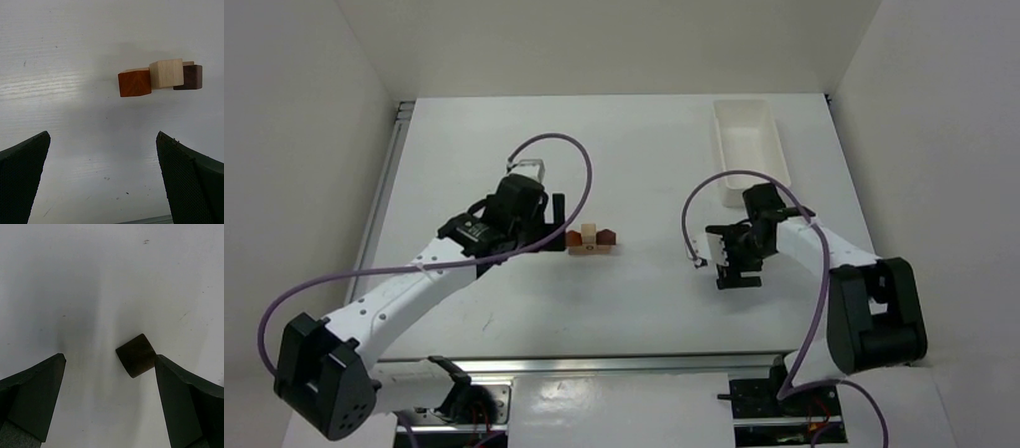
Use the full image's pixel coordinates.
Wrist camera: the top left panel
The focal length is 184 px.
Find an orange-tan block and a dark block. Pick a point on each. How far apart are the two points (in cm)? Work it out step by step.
Orange-tan block: pixel (135, 83), depth: about 21.6 cm
Dark block: pixel (188, 77), depth: about 22.4 cm
Offset across the image: about 6.8 cm
Depth offset = 22.4 - 21.6 = 0.8 cm
Total distance = sqrt(offset across the image^2 + depth offset^2) = sqrt(6.8^2 + 0.8^2) = 6.8 cm
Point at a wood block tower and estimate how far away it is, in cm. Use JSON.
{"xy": [160, 77], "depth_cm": 20.5}
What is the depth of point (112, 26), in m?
0.262
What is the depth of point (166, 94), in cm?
28.4
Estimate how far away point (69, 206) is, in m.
0.292
